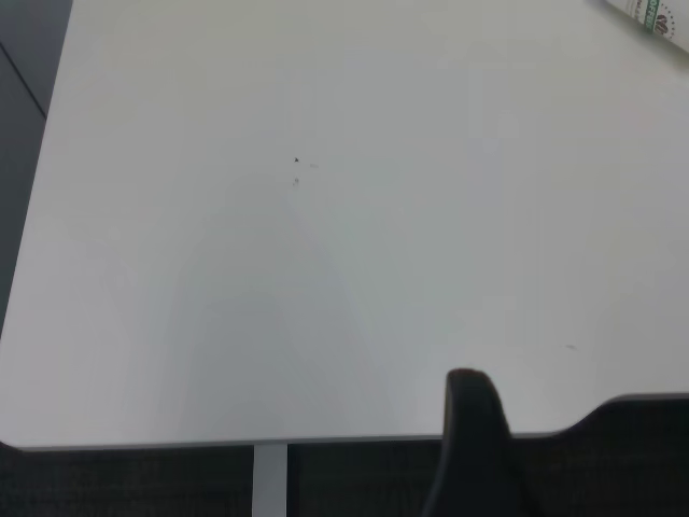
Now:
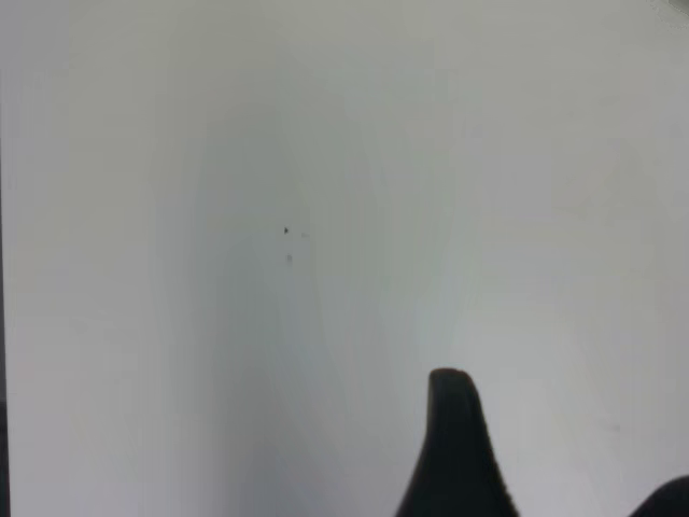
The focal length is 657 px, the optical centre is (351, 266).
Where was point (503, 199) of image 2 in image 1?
[488, 160]
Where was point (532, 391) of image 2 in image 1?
[499, 312]
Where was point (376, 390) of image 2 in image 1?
[359, 295]
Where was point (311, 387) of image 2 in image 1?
[301, 286]
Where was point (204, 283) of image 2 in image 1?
[218, 193]
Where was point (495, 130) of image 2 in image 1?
[487, 109]
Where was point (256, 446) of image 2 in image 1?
[243, 329]
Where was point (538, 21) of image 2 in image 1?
[530, 37]
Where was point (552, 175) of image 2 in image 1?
[532, 147]
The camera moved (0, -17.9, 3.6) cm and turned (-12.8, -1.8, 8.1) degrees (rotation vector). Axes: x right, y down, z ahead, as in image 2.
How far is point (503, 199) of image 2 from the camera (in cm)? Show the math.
Match in image 1: (488, 160)
Lens distortion: small
Without the rotation = (488, 160) rotated by (12.8, 1.8, -8.1) degrees = (491, -22)
Disparity in y = -22 - 199 = -221 px
Pixels from centre = -22 - 266 = -288 px
Depth = (focal length · move down - pixels from centre · move ahead) / disparity = (657 · (-17.9) - (-288) · 3.6) / (-221) = (-11760.3 - (-1036.8)) / (-221) = -10723.5 / (-221) = 48.5 cm
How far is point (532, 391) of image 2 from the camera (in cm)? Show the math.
Match in image 1: (499, 312)
Lens distortion: small
Without the rotation = (499, 312) rotated by (12.8, 1.8, -8.1) degrees = (518, 141)
Disparity in y = 141 - 391 = -250 px
Pixels from centre = 141 - 266 = -125 px
Depth = (focal length · move down - pixels from centre · move ahead) / disparity = (657 · (-17.9) - (-125) · 3.6) / (-250) = (-11760.3 - (-450)) / (-250) = -11310.3 / (-250) = 45.2 cm
